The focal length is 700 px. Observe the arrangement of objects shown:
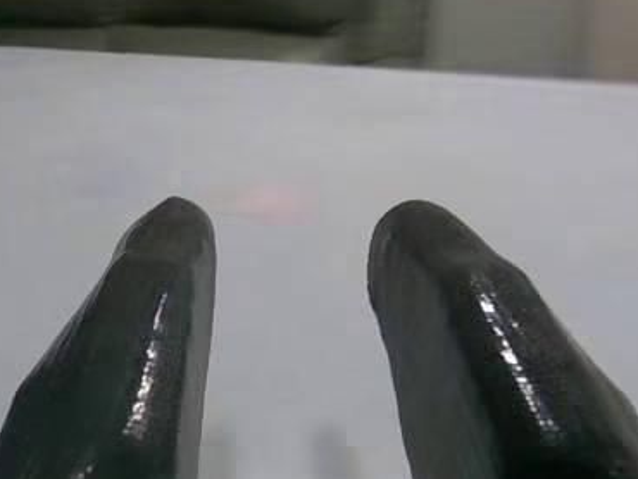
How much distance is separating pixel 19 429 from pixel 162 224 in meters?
0.034

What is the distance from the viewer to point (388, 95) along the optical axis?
0.866 meters

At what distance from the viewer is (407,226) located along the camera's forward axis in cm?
9.5

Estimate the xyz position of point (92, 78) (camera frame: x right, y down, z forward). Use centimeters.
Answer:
(-28.3, -20.1, 84.2)

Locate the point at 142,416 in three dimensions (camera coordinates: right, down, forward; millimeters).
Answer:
(-15, 15, 59)

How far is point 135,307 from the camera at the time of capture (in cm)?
6.8

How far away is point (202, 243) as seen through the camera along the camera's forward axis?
0.282ft

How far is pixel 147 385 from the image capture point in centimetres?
6.1

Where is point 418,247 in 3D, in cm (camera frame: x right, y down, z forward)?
(1.2, 0.1, 8.7)

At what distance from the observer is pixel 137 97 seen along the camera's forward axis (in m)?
0.796

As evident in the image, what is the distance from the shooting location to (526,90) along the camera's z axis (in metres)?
0.927

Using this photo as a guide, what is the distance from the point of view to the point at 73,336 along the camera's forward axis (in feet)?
0.216

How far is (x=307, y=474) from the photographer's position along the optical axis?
9.23 inches
